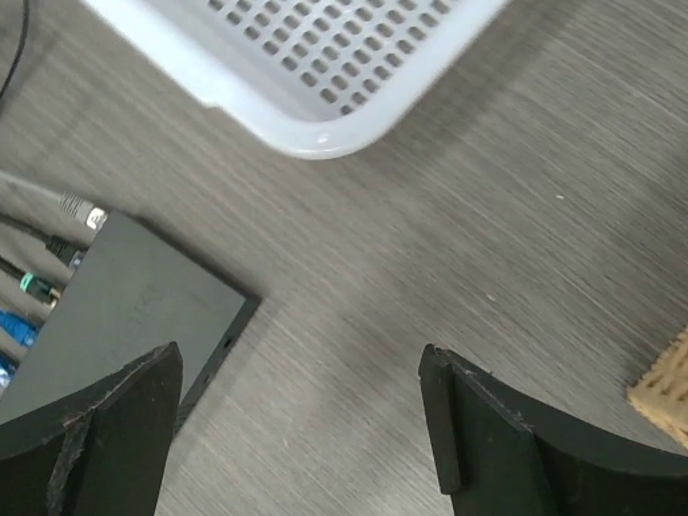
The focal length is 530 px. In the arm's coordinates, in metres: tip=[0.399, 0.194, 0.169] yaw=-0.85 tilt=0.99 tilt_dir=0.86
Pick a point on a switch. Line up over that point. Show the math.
Switch: pixel (135, 320)
Spot straight below the gripper: (360, 358)
Gap right in the image: about -0.125 m
Gap up in the image: about 0.020 m
Image right, in the arm's axes = (cos(yaw), sin(yaw)) = (cos(-0.85), sin(-0.85)) = (0.660, -0.751)
Image up, in the arm's axes = (-sin(yaw), cos(yaw)) = (0.751, 0.660)
Move = gap right * image right + gap up * image up = -0.125 * (0.660, -0.751) + 0.020 * (0.751, 0.660) = (-0.067, 0.107) m
New position = tip + move = (0.399, 0.194) + (-0.067, 0.107) = (0.332, 0.301) m
Length of the move = sqrt((-0.067)^2 + 0.107^2) = 0.126 m
Lined up to begin with (within 0.02 m)? 0.126 >= 0.02, so no
